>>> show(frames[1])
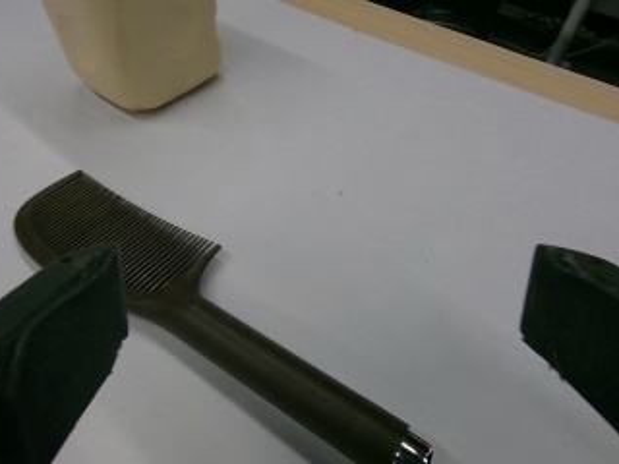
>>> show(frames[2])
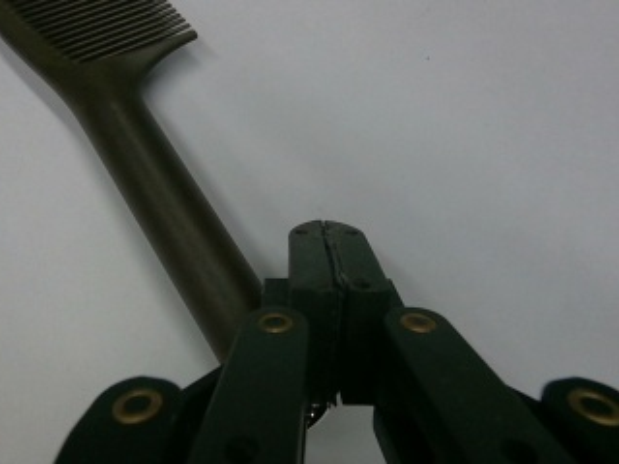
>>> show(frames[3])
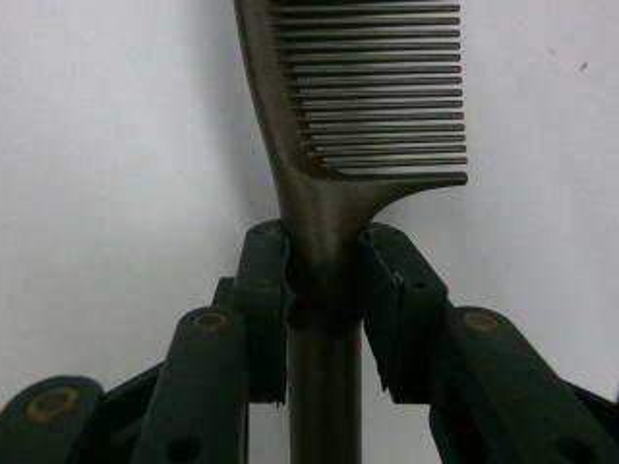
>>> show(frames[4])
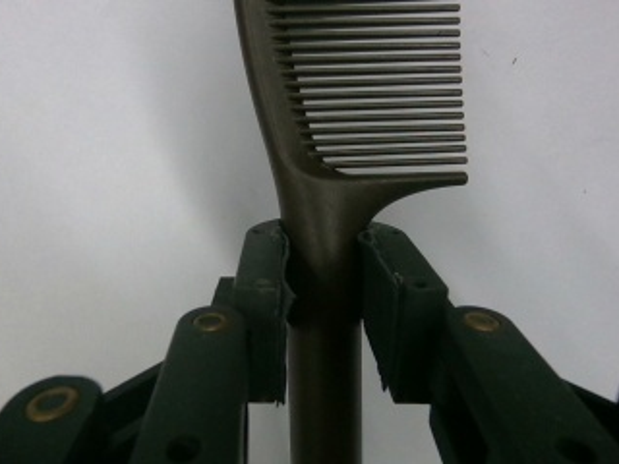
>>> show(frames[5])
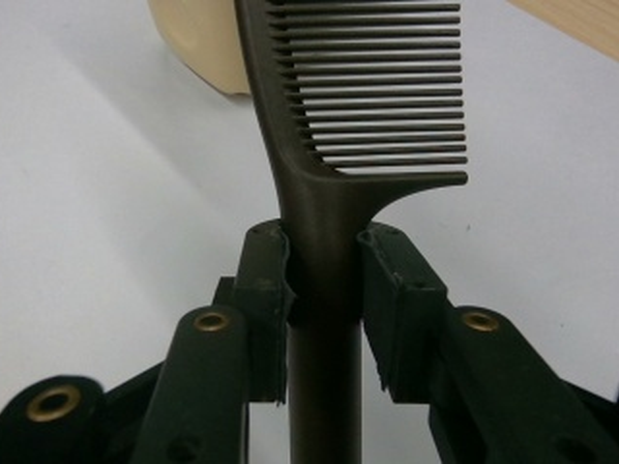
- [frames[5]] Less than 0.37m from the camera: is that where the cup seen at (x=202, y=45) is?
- Yes
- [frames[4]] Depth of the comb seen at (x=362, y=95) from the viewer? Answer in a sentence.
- The z-distance from the camera to the comb seen at (x=362, y=95) is 0.088m.
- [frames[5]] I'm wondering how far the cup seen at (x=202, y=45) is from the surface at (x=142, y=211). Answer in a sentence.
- As the crow flies, the surface at (x=142, y=211) to the cup seen at (x=202, y=45) is 0.088m.
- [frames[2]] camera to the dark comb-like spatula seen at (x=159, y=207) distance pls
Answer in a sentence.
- From where the picture was taken, the dark comb-like spatula seen at (x=159, y=207) is about 0.090m away.
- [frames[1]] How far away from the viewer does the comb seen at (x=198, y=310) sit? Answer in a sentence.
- The distance between the lens and the comb seen at (x=198, y=310) is 0.161m.
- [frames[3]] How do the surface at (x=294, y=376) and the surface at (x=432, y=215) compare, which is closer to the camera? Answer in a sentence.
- The nearer to the camera, of the surface at (x=294, y=376) and the surface at (x=432, y=215), is the surface at (x=294, y=376).
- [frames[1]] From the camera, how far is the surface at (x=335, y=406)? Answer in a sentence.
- The surface at (x=335, y=406) appears at a camera distance of 0.137m.
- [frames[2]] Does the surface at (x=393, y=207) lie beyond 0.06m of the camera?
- Yes
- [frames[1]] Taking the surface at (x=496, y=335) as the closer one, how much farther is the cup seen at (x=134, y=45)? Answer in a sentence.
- Taking the surface at (x=496, y=335) as the reference, the cup seen at (x=134, y=45) is farther away by 0.050m.
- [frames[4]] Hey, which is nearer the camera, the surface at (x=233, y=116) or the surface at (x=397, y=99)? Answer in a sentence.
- Between the surface at (x=233, y=116) and the surface at (x=397, y=99), the one more in the foreground is the surface at (x=397, y=99).
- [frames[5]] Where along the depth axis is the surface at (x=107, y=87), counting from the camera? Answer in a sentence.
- Measured from the camera, the surface at (x=107, y=87) is 0.234m away.
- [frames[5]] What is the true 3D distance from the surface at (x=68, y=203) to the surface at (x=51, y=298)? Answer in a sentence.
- A straight line from the surface at (x=68, y=203) to the surface at (x=51, y=298) would be 0.048m long.
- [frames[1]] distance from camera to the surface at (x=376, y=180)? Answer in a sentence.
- The surface at (x=376, y=180) lies at roughly 0.230m from the camera.
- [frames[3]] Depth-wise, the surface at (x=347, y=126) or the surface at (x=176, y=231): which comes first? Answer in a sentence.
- Between the surface at (x=347, y=126) and the surface at (x=176, y=231), the lens is nearest to the surface at (x=347, y=126).
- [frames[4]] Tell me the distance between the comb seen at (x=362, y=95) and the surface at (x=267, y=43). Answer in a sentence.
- The actual distance between the comb seen at (x=362, y=95) and the surface at (x=267, y=43) is close to 0.022m.
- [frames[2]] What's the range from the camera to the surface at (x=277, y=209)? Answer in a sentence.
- The surface at (x=277, y=209) is at a depth of 0.126m.
